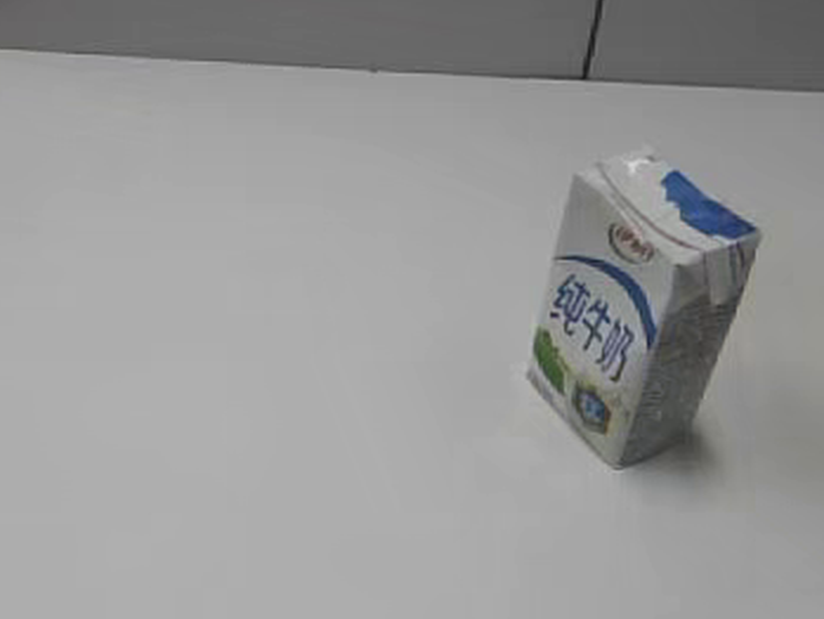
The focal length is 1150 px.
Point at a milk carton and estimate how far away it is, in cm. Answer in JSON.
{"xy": [650, 256], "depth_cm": 42.1}
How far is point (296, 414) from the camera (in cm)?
50.1
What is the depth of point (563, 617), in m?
0.425
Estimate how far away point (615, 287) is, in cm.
44.3
